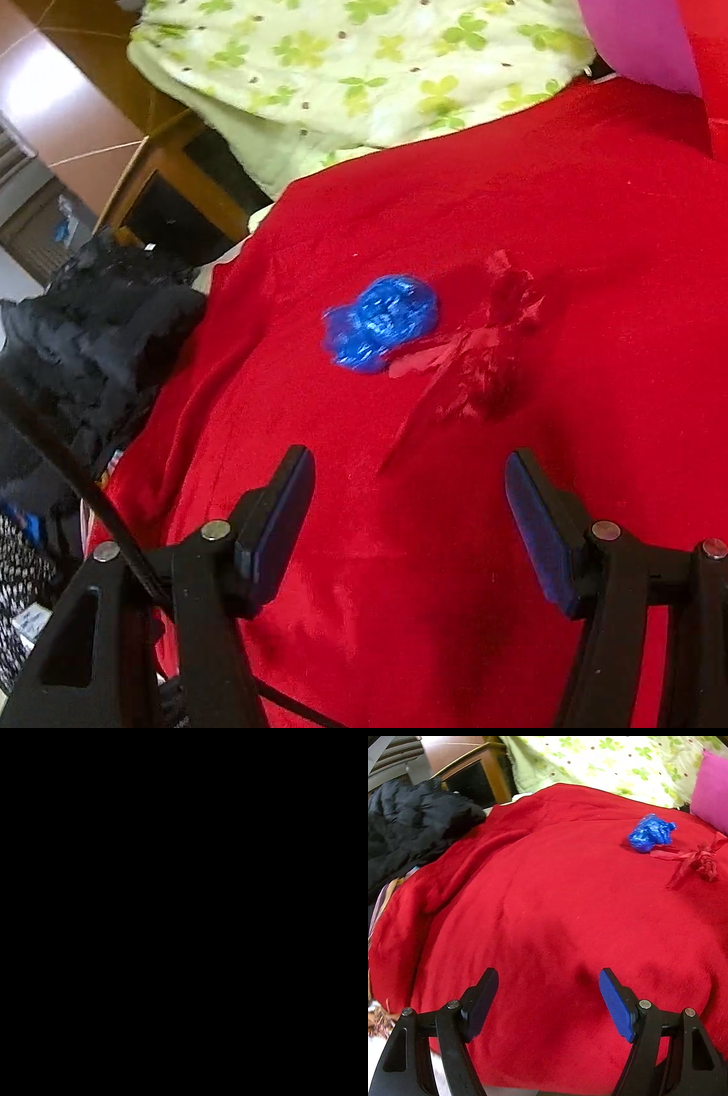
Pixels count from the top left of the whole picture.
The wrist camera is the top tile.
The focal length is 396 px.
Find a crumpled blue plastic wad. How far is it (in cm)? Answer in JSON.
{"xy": [381, 322], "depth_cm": 32.1}
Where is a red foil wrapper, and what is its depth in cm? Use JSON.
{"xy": [481, 358], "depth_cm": 25.1}
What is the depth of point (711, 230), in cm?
21.3
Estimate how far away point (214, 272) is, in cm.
79.0
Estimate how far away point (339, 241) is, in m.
0.578
